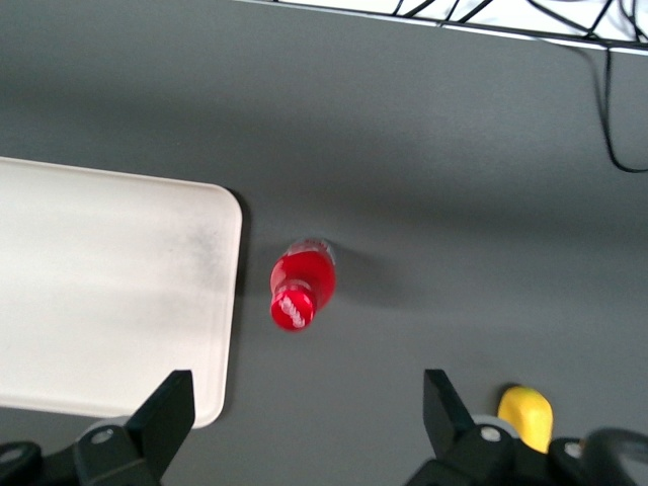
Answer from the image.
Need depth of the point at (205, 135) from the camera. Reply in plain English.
The distance between the lens and the point at (205, 135) is 40.2 centimeters.
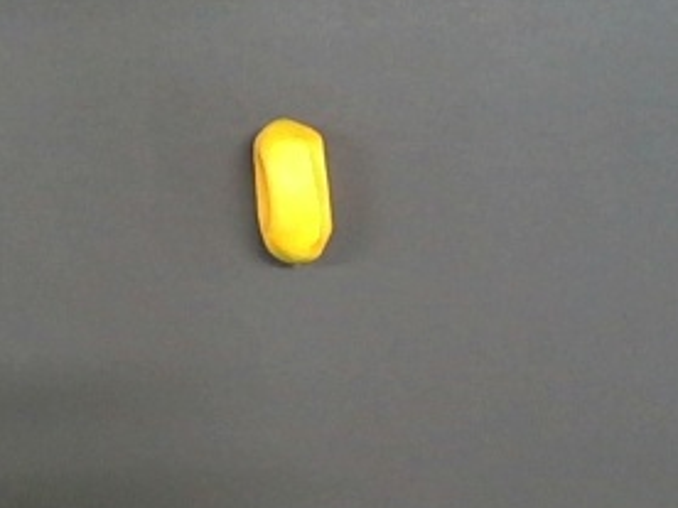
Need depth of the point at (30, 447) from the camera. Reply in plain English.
The distance between the lens and the point at (30, 447) is 58.5 centimeters.
